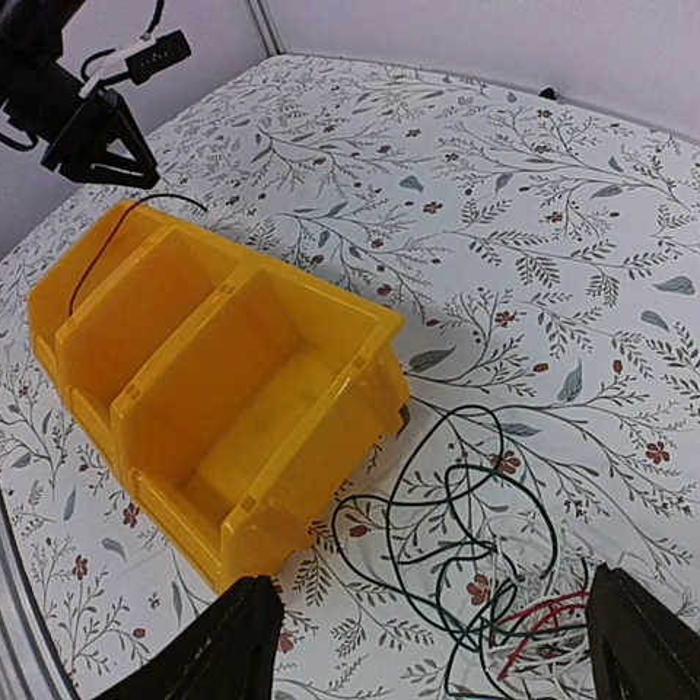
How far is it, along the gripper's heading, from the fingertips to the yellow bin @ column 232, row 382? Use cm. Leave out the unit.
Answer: 21.7
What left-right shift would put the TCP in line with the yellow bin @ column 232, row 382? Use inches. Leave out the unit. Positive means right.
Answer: -5.1
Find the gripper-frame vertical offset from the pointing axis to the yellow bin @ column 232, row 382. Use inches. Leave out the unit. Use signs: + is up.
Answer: -2.8
